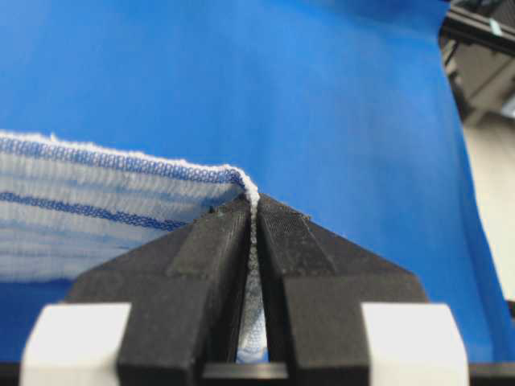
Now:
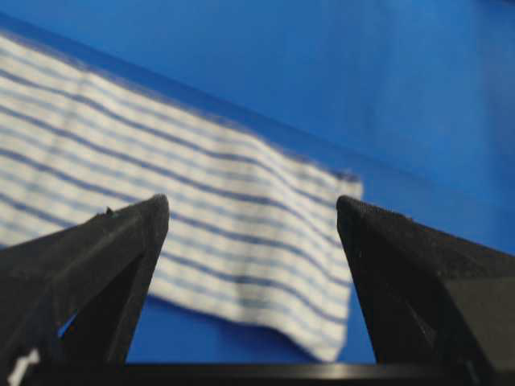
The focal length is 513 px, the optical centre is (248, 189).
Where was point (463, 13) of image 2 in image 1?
[357, 54]
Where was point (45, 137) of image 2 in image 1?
out of view
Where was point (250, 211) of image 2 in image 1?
out of view
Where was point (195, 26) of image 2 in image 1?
out of view
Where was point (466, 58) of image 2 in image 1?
[365, 118]
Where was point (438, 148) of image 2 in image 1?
hidden
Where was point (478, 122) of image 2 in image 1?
[388, 212]
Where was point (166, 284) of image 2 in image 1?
out of view
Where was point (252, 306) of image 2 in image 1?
out of view
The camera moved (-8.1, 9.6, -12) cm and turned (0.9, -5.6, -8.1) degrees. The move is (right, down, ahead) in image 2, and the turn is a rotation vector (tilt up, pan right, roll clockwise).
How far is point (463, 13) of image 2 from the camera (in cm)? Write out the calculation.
Same point in image 1: (357, 54)
Lens distortion: small
Without the rotation = (357, 54) rotated by (-0.9, 5.6, 8.1) degrees = (428, 80)
Shift in y = 80 - 13 = 67 px
Pixels from centre = 80 - 189 = -109 px
Depth = (focal length × move down - pixels from centre × move ahead) / shift = (513 × 9.6 - (-109) × (-12)) / 67 = (4924.8 - 1308) / 67 = 3616.8 / 67 = 54.0 cm
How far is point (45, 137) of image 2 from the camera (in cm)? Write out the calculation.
Same point in image 1: out of view, so can't triangulate
Depth by eye ≈ 30.4 cm
